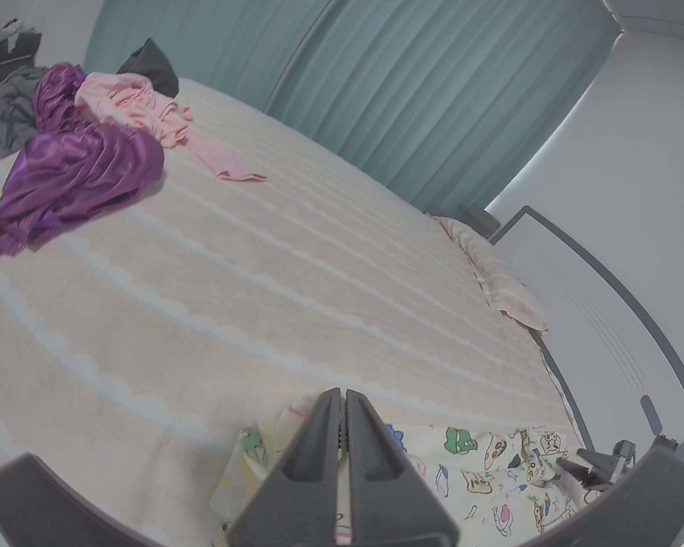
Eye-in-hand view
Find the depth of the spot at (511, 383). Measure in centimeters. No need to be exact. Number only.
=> 39
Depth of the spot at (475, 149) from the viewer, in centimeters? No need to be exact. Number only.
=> 125
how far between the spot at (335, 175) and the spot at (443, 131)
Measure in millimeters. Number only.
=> 967
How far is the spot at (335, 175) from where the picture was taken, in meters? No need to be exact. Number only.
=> 0.72
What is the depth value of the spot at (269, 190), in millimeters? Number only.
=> 388
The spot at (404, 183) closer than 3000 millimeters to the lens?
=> yes
